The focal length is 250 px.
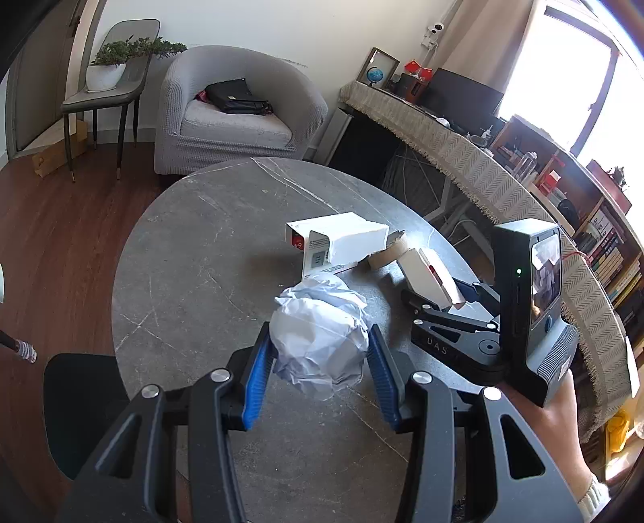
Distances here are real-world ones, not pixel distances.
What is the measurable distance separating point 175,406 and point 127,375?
8.4 centimetres

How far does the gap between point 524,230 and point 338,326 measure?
11.6 centimetres

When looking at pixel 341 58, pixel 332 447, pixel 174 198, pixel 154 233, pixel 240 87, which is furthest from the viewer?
pixel 341 58

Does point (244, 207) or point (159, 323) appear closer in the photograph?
point (159, 323)

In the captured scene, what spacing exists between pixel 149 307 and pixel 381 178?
185.5 centimetres

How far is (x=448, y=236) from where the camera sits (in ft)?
3.84

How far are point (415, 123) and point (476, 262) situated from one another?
741mm

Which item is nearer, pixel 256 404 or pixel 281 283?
pixel 256 404

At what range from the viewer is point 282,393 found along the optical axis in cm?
14.2

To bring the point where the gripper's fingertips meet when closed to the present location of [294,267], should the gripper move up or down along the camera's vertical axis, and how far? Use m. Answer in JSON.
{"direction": "up", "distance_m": 0.034}

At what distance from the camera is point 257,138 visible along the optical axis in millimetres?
904

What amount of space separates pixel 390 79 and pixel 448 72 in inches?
17.05

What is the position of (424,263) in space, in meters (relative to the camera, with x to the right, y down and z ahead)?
(0.106, -0.003, 0.237)

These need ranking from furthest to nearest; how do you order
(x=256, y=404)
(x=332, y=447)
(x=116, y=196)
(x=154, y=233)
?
1. (x=116, y=196)
2. (x=154, y=233)
3. (x=332, y=447)
4. (x=256, y=404)

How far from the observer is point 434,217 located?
119.3cm

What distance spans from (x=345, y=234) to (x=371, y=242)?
1.36 inches

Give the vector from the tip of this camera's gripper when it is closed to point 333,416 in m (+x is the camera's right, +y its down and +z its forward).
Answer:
(0.010, 0.065, 0.013)

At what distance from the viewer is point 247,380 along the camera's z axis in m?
0.07

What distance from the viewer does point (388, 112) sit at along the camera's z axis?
3.643 feet

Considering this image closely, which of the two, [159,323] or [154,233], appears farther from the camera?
[154,233]

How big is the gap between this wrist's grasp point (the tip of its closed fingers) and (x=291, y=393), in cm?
5.2

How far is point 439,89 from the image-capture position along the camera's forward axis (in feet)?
3.96

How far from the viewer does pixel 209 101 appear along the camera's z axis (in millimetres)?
932

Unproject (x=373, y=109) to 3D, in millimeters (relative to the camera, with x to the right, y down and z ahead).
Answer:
(311, -910, 1203)

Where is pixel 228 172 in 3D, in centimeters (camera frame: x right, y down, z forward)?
(-11.6, -11.9, 28.3)

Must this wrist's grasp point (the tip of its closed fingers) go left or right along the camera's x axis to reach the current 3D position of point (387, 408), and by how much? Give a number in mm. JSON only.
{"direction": "right", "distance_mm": 23}

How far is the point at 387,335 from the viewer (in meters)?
0.21
